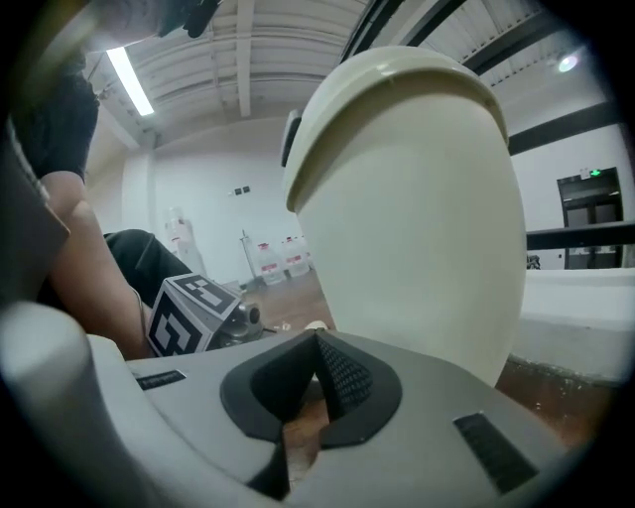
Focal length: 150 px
Calculate the distance from the point at (230, 164) to the point at (276, 196).
A) 5.0 feet
B) 3.3 feet
B)

Checking: how far is the point at (265, 161) from the point at (225, 219)?
A) 3.8 feet
B) 2.4 feet
A)

Estimate how far from the lens the point at (265, 161) is.
A) 7.3 feet
B) 14.8 feet
A)

